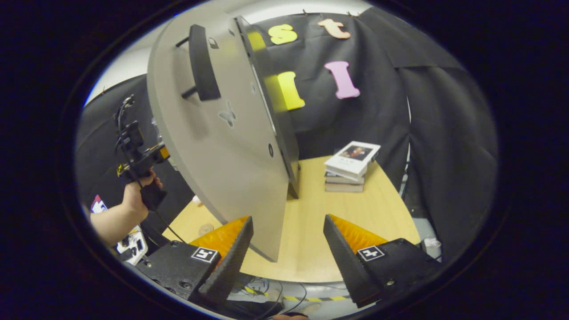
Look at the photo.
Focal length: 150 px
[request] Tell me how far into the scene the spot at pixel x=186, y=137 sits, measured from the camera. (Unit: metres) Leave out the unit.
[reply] 0.101
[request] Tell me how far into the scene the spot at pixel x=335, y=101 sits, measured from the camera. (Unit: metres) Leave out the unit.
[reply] 0.763
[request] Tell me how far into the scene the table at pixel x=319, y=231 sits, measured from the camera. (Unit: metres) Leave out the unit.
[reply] 0.398
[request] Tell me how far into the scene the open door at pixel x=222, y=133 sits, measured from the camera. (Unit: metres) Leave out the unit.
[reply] 0.163
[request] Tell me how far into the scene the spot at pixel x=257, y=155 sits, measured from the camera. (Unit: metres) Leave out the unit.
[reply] 0.264
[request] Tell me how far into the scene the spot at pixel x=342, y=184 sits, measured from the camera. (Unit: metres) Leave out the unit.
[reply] 0.546
